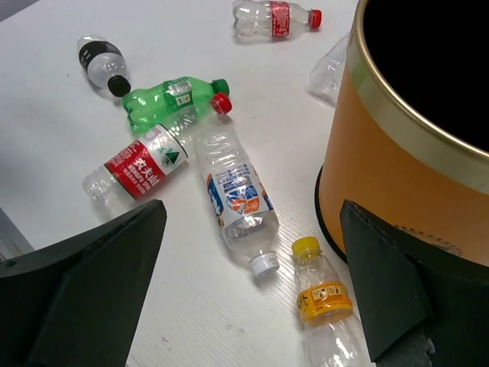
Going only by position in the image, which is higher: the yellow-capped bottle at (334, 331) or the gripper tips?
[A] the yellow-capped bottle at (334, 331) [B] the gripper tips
[B]
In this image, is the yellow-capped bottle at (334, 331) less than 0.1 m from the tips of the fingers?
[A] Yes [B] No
[B]
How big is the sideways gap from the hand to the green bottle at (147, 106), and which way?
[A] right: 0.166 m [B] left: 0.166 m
[B]
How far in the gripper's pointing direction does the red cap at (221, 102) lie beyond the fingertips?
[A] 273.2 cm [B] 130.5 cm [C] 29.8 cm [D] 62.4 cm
[C]
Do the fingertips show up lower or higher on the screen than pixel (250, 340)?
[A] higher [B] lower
[A]
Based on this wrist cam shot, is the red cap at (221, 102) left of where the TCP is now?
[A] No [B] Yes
[B]
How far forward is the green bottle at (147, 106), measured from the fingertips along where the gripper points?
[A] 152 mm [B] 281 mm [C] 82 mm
[B]
